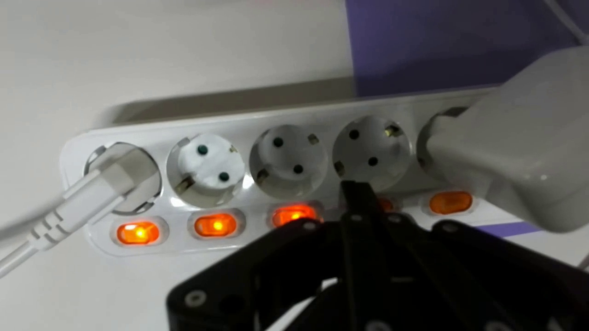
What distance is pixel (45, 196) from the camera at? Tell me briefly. 212 millimeters, roughly.
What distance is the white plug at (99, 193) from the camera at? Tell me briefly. 152 millimeters, roughly.
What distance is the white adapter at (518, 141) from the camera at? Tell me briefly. 109 millimeters, roughly.
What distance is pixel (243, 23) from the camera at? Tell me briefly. 191 millimeters, roughly.
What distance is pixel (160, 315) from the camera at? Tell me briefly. 78 millimeters, roughly.
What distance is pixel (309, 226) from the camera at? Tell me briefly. 119 millimeters, roughly.
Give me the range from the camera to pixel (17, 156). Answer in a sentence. The depth is 206 millimeters.
